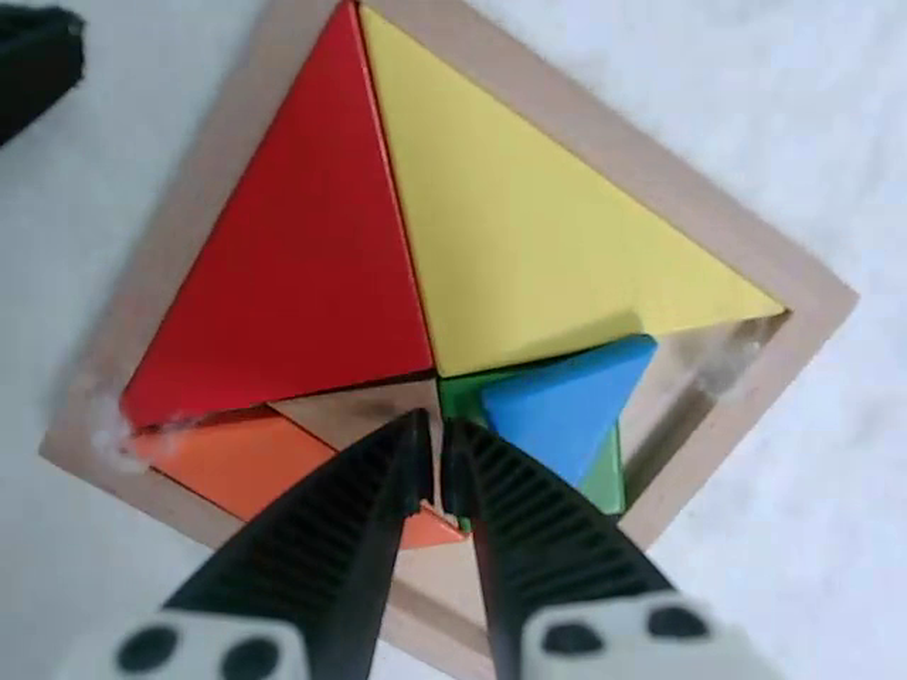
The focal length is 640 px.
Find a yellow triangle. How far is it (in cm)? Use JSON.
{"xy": [539, 241], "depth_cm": 12.5}
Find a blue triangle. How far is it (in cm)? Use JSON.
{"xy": [567, 404], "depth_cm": 12.8}
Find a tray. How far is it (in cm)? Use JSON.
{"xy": [186, 213], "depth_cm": 12.9}
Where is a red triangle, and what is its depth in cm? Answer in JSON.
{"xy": [299, 271], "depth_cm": 12.8}
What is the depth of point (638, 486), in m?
0.146
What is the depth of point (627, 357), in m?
0.126
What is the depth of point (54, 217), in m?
0.135
